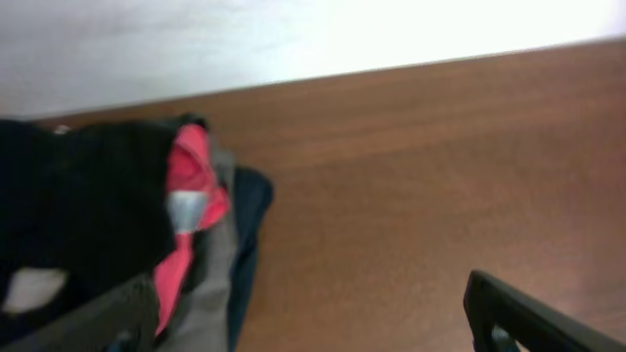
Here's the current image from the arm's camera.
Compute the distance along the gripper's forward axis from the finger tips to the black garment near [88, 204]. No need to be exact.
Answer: 13 cm
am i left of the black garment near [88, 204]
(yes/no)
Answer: No
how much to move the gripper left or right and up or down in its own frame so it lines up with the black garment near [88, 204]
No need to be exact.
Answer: 17 cm to the left and 5 cm down
